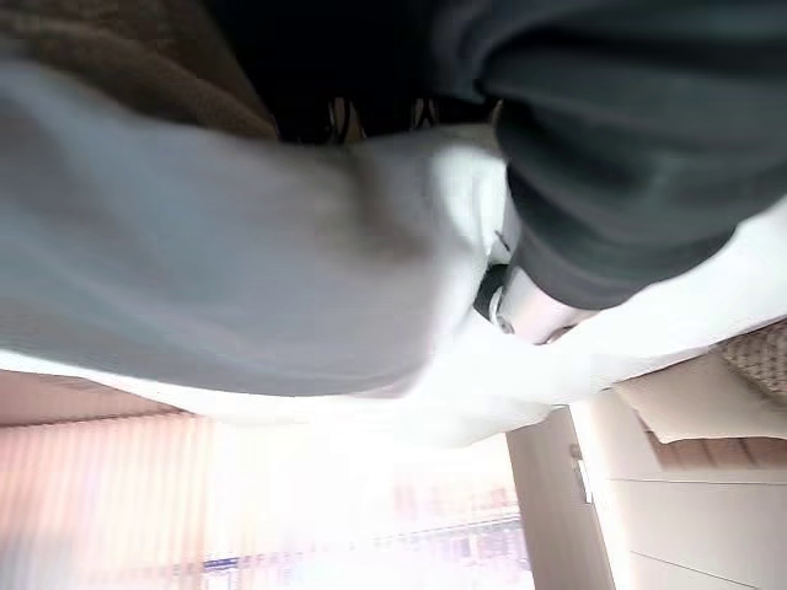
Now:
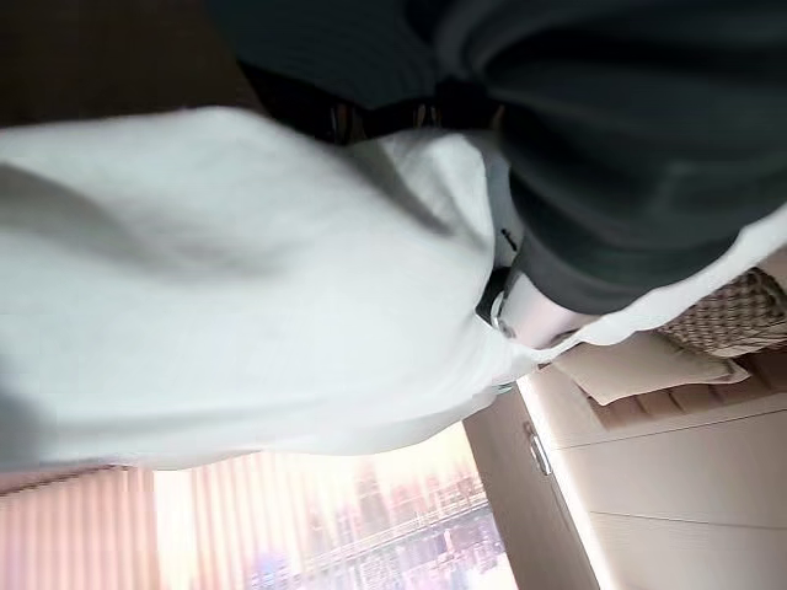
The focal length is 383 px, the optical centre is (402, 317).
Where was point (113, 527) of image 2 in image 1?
[173, 466]
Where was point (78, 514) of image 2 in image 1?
[145, 449]
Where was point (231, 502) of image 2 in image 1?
[276, 464]
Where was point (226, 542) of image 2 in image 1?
[267, 501]
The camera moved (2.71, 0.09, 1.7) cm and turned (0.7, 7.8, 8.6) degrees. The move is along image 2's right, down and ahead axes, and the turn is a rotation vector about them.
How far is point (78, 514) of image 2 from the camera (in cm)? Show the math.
Same point in image 1: (145, 449)
Lens distortion: small
With the camera's turn undone = (145, 449) rotated by (-0.7, -7.8, -8.6) degrees = (87, 514)
Parallax in x = 87 − 78 = 9 px, too small to triangulate
Depth ≈ 144.7 cm
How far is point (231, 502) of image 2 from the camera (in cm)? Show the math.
Same point in image 1: (276, 464)
Lens distortion: small
With the camera's turn undone = (276, 464) rotated by (-0.7, -7.8, -8.6) degrees = (240, 500)
Parallax in x = 240 − 231 = 9 px, too small to triangulate
Depth ≈ 152.4 cm
